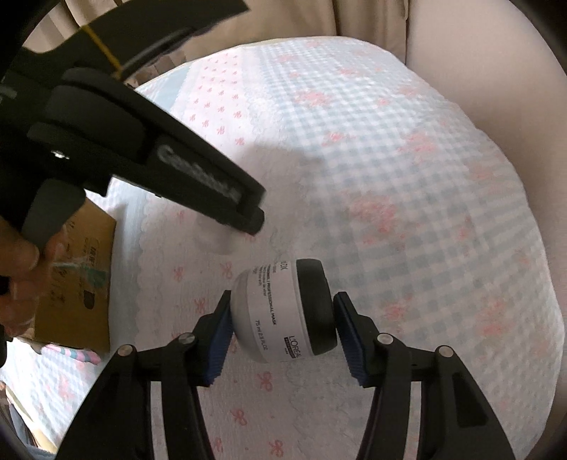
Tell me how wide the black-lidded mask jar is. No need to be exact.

It measures about 0.05 meters.

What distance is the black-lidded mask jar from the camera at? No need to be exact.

Looks like 0.10 meters.

